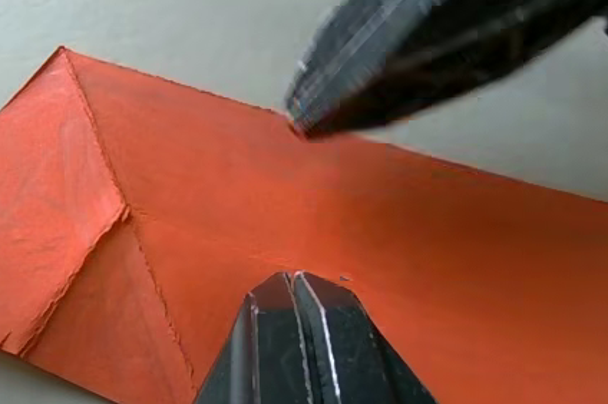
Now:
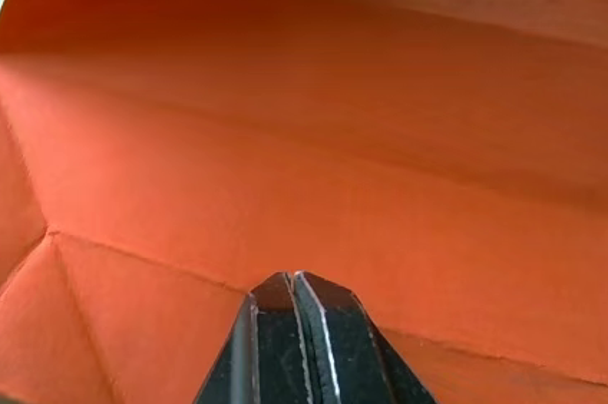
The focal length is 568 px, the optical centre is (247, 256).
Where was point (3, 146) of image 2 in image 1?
[92, 137]
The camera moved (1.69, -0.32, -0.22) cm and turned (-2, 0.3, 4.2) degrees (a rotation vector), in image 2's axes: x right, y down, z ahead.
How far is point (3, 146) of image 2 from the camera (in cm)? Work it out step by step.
Same point in image 1: (92, 137)
Lens distortion: small
Corrected for the turn = (92, 137) rotated by (2, -0.3, -4.2) degrees = (78, 128)
Parallax in x = 78 − 3 = 75 px
Pixels from centre = 78 − 247 = -169 px
Depth = (focal length × move right − pixels from centre × move ahead) ÷ parallax = (568 × 1.69 − (-169) × (-0.22)) ÷ 75 = (959.92 − 37.18) ÷ 75 = 922.74 ÷ 75 = 12.3 cm
